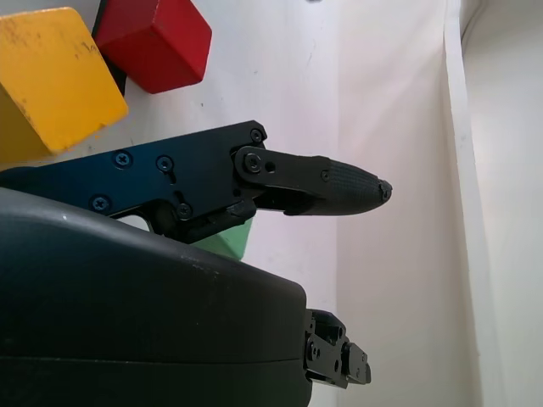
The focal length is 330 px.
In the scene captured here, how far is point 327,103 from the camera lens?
692mm

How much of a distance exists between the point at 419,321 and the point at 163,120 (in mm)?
580

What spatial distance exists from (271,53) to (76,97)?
35.9 cm

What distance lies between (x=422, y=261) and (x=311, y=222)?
0.26m

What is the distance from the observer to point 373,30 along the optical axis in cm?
82.7

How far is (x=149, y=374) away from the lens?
0.188 feet

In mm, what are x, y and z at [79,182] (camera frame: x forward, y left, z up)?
(69, 42, 5)

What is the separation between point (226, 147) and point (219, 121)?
0.806 ft

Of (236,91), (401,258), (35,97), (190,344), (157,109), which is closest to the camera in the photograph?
(190,344)

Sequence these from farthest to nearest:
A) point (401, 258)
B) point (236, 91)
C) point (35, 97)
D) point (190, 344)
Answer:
point (401, 258)
point (236, 91)
point (35, 97)
point (190, 344)

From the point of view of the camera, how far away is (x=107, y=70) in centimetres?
14.7

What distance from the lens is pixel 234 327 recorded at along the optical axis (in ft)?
0.23

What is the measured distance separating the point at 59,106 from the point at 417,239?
0.65m

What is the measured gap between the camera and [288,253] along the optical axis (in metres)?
0.46

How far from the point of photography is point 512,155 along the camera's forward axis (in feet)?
2.23

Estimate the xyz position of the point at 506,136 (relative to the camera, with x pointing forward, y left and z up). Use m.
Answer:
(0.695, -0.480, 0.144)

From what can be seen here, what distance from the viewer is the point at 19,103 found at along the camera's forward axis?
0.378ft

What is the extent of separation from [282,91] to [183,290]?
0.45 metres

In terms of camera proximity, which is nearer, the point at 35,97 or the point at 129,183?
the point at 129,183

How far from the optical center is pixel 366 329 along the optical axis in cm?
63.9

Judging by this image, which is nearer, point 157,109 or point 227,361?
point 227,361

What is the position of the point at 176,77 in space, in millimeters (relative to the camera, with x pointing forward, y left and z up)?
(213, 65, 82)

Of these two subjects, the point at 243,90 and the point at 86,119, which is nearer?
the point at 86,119
